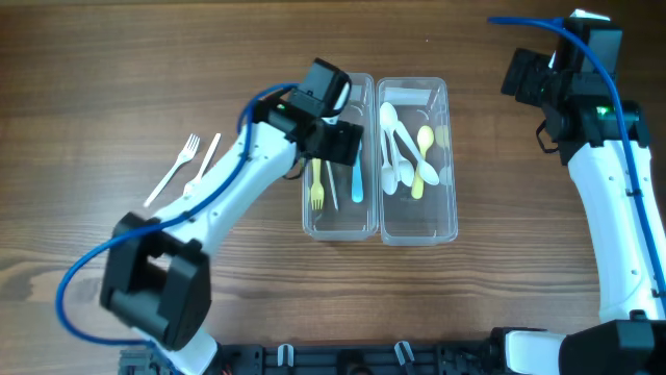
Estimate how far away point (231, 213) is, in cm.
48.9
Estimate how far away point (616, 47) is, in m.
0.510
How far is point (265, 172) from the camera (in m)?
0.529
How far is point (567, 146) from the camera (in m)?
0.516
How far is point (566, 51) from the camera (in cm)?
54.2
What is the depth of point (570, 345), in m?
0.472
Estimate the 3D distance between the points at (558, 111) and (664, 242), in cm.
16.4
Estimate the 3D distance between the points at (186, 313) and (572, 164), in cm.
42.2
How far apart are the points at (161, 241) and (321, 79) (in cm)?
28.9
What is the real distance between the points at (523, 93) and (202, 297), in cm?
50.7
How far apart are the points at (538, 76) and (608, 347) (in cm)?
38.4
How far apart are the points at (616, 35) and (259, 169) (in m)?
0.406
